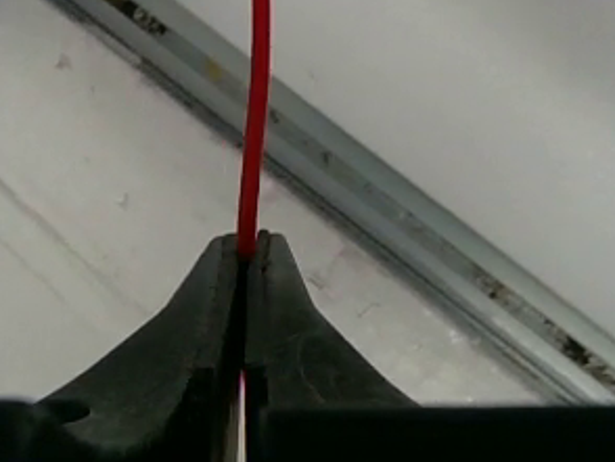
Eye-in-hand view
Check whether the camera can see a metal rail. Yep
